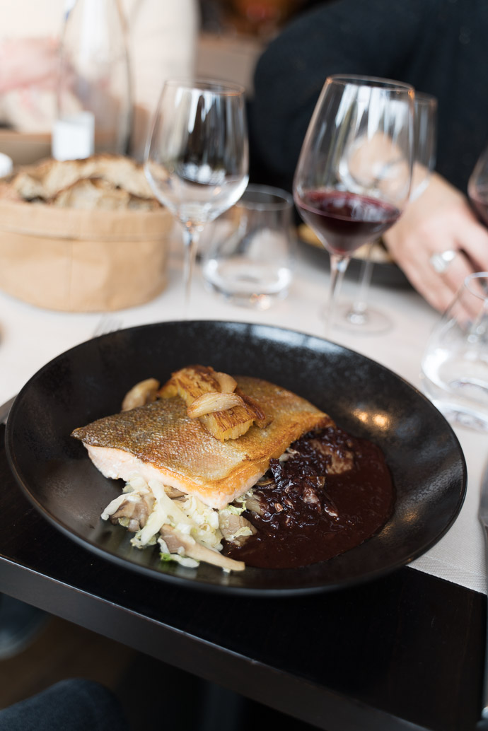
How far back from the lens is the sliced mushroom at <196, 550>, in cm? About 46.3 cm from the camera.
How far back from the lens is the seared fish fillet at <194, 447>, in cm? About 52.1 cm from the camera.
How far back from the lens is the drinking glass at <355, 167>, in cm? About 69.7 cm from the camera.
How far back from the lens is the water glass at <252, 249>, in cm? About 83.2 cm from the camera.
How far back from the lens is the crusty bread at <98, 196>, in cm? About 72.1 cm from the camera.
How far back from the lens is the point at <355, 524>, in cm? About 50.2 cm from the camera.
